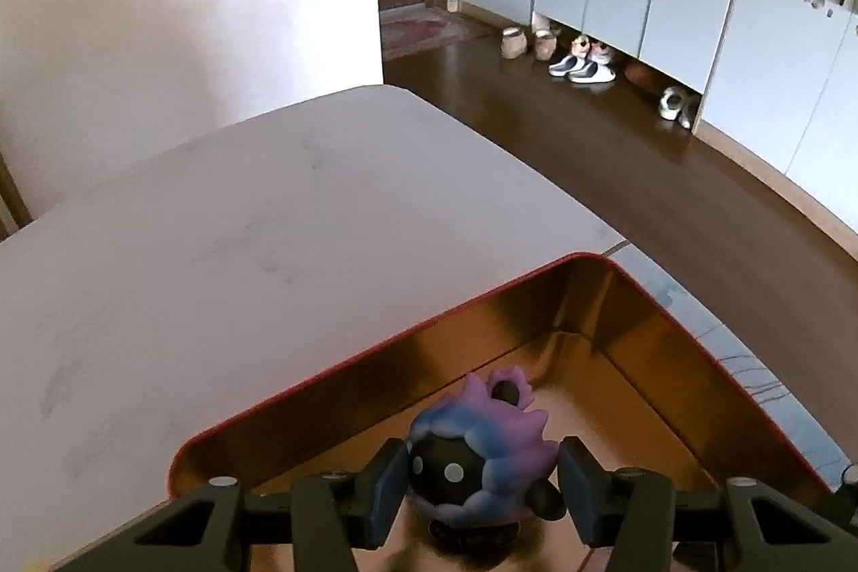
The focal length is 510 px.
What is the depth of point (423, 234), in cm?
29.7
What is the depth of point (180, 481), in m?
0.140
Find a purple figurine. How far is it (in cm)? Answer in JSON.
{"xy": [482, 462], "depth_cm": 14.5}
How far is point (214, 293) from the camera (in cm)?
26.2
